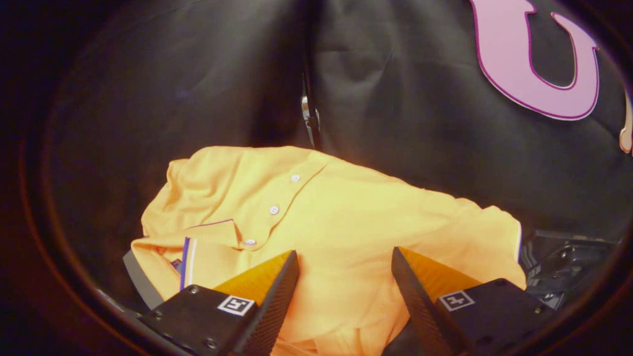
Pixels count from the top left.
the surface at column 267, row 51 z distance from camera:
30.2 cm
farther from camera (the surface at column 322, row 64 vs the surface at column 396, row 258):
The surface at column 322, row 64
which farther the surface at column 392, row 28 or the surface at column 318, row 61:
The surface at column 318, row 61
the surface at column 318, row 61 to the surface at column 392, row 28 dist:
18.1 cm
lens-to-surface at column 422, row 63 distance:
26.7 cm
